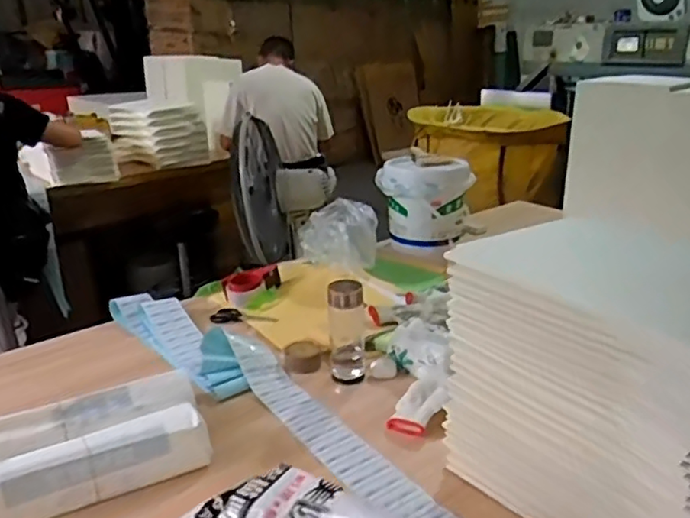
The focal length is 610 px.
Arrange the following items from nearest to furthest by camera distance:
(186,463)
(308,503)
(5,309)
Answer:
1. (308,503)
2. (186,463)
3. (5,309)

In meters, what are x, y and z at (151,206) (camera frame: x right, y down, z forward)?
(-0.853, -0.231, 2.749)

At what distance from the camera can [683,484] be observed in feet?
1.929

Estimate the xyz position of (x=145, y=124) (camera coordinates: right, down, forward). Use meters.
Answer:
(-0.846, -0.573, 2.647)

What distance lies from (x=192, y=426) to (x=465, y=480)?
0.404 metres

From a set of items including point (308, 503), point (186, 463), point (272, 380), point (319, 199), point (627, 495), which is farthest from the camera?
point (319, 199)

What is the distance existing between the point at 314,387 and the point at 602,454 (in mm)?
560

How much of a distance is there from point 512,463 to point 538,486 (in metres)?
0.042

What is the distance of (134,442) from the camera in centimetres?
86.9

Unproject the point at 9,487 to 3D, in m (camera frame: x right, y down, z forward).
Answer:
(-0.428, 0.292, 0.808)

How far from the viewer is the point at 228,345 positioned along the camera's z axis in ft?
3.764

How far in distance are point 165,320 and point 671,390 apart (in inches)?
40.28

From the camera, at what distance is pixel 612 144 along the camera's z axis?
154.0 cm

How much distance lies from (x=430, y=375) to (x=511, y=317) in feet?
1.272

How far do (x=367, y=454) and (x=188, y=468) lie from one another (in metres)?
0.261

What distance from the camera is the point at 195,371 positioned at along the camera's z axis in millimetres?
1120

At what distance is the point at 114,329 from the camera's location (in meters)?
1.333

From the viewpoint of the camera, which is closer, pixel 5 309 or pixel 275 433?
pixel 275 433

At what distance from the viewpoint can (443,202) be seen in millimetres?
1622

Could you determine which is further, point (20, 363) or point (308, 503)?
point (20, 363)

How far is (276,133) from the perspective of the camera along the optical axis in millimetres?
2763

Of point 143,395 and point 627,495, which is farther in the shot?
point 143,395

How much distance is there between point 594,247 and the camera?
152.9 cm
